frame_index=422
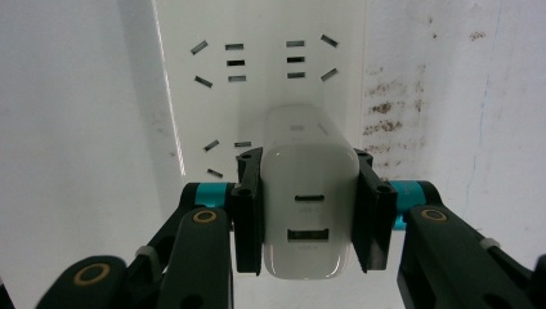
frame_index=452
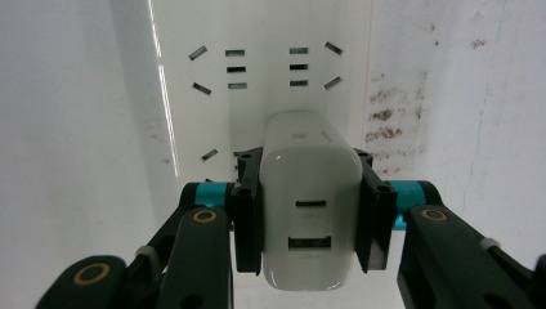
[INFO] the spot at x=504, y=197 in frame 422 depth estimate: 7.1 in
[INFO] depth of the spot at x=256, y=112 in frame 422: 4.9 in
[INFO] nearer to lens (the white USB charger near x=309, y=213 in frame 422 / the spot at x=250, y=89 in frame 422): the white USB charger near x=309, y=213 in frame 422
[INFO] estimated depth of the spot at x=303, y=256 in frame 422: 3.5 in
